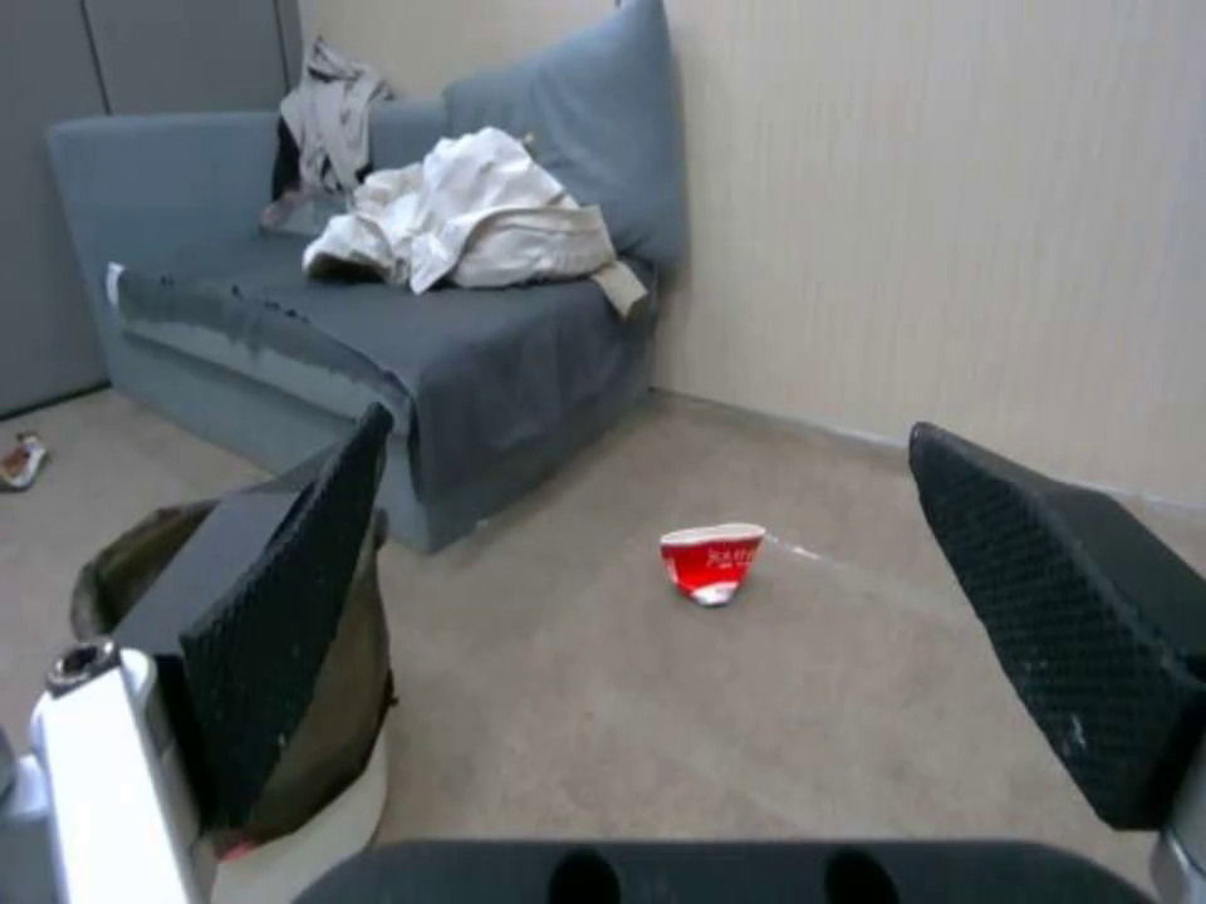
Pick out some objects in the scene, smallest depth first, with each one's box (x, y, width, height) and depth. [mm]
brown trash bin: [70, 501, 323, 349]; 560 mm
red paper cup: [661, 524, 105, 82]; 918 mm
gray cloth: [118, 236, 538, 265]; 985 mm
white jacket: [303, 128, 344, 187]; 1181 mm
gray sofa: [49, 0, 634, 551]; 1256 mm
gray cloth: [443, 0, 242, 267]; 1323 mm
gray cloth: [280, 38, 111, 153]; 1768 mm

